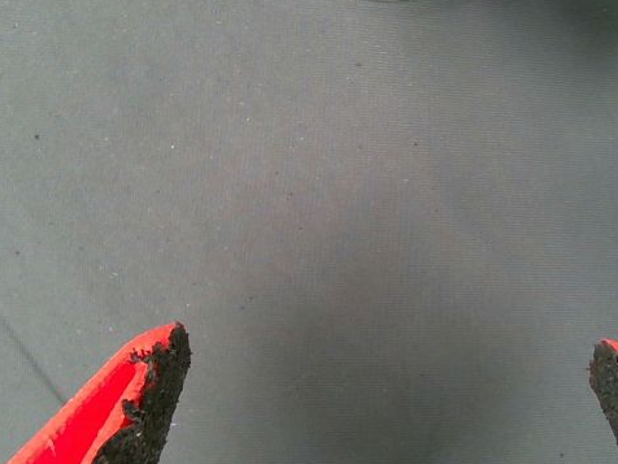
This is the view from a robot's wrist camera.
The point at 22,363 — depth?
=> 0.190 meters.
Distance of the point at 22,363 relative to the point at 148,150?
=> 0.090 meters.
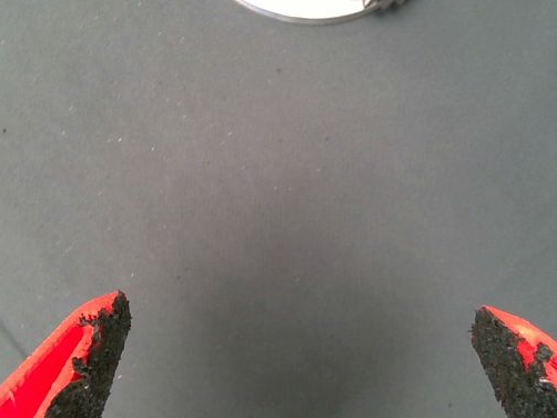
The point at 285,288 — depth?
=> 0.200 meters.
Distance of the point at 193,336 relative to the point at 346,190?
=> 0.097 meters.
